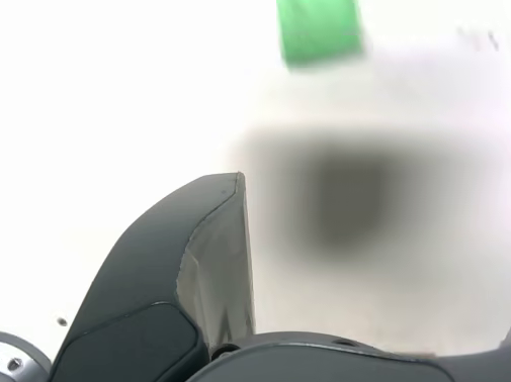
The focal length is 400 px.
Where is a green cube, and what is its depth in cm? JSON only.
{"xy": [319, 19], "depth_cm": 22.8}
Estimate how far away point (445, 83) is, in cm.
24.0
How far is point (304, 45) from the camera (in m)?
0.235
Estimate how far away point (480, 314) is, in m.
0.312
